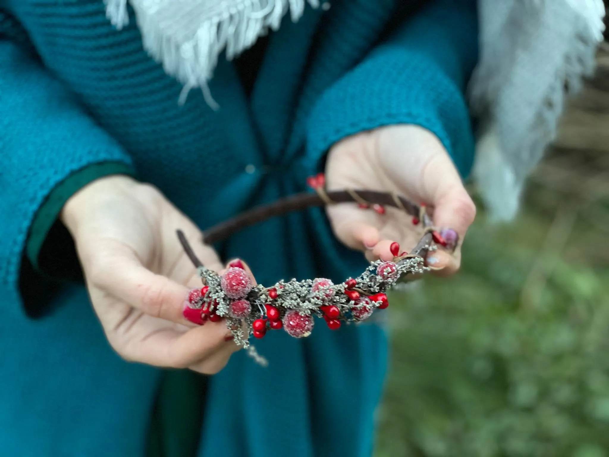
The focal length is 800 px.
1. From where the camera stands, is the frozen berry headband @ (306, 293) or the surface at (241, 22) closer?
It's the frozen berry headband @ (306, 293).
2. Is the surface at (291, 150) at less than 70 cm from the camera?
Yes.
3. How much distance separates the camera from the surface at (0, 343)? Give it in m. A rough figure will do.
I'd say 0.53 m.
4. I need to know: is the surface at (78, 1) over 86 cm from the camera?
No.
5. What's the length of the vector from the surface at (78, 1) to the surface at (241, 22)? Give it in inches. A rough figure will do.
It comes to 4 in.
